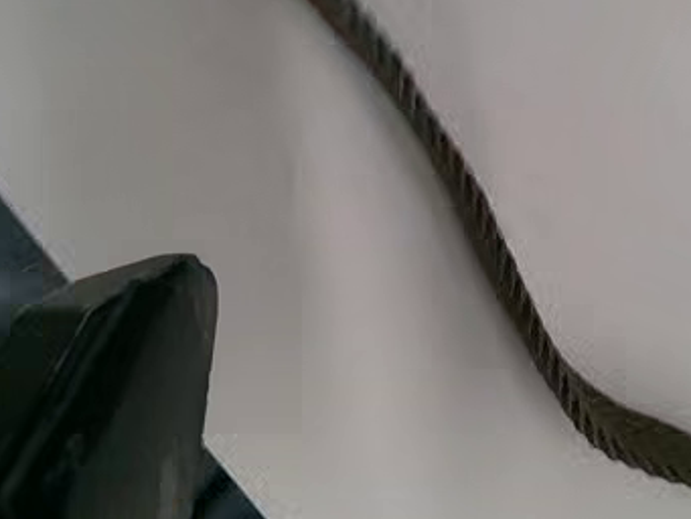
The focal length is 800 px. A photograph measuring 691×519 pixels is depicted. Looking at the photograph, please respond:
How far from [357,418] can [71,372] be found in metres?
0.119

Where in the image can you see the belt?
(493, 270)

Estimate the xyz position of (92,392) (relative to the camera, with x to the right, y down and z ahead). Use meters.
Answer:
(-0.020, 0.010, 0.065)

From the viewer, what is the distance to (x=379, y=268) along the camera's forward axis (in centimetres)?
17.5

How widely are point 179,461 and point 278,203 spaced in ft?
0.304

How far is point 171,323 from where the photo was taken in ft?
0.271

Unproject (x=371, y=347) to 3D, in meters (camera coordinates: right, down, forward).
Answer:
(0.006, 0.019, 0.177)

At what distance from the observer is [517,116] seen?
0.591 ft

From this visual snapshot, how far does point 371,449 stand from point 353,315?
0.100ft

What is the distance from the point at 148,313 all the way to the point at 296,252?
9.7cm

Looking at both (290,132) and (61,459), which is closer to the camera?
(61,459)

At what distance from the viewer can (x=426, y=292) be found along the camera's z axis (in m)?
0.176

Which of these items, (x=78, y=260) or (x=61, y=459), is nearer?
(x=61, y=459)

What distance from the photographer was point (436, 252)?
175mm

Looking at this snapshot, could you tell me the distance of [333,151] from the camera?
171 mm

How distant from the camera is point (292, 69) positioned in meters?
0.169

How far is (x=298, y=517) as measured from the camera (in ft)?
0.593
